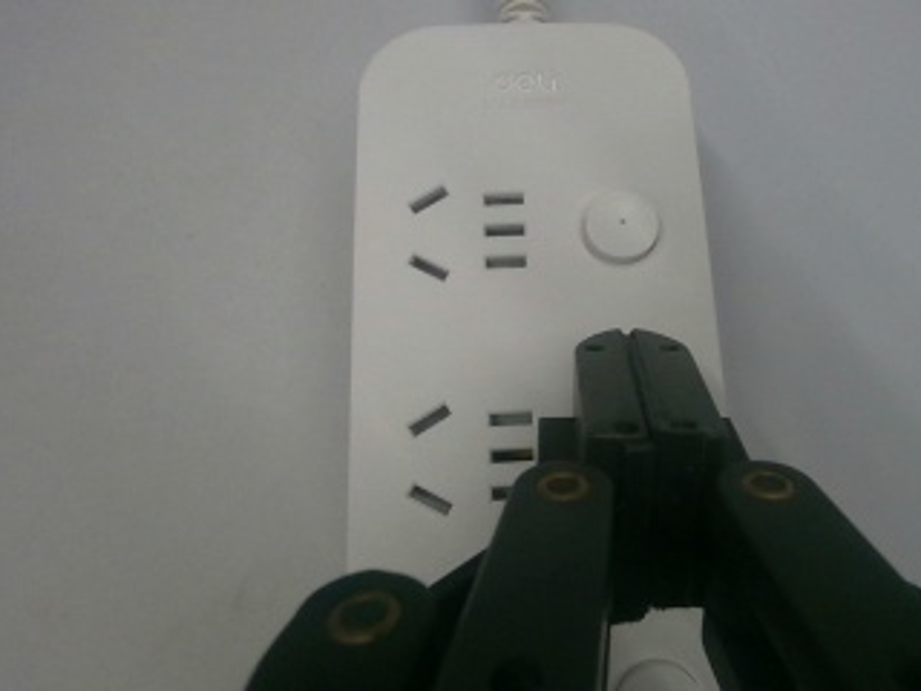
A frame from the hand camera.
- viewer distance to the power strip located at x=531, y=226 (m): 0.117
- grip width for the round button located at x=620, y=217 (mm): 13
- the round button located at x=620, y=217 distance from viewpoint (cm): 11.7
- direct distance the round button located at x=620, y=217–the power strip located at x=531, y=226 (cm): 1.7
